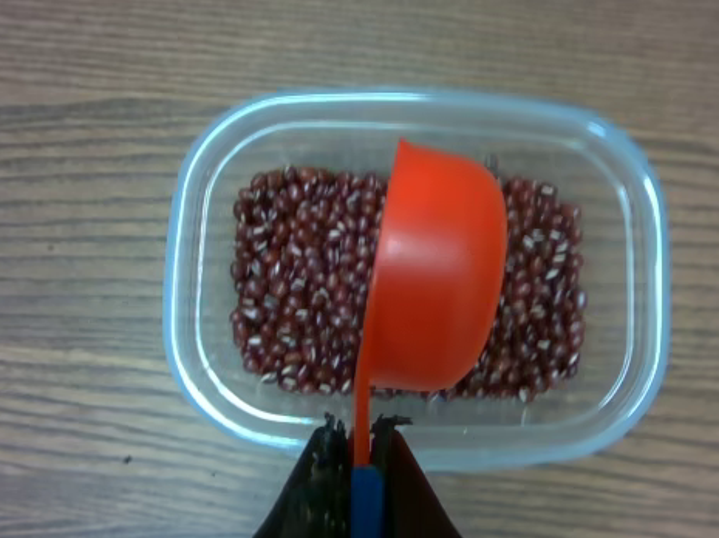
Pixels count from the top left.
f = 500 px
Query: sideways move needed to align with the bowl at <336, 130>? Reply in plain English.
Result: 0.013 metres left, more or less.
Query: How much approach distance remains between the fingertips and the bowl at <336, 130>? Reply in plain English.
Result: It's 0.103 metres.
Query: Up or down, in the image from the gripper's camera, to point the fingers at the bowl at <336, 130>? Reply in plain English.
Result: The gripper should go up.
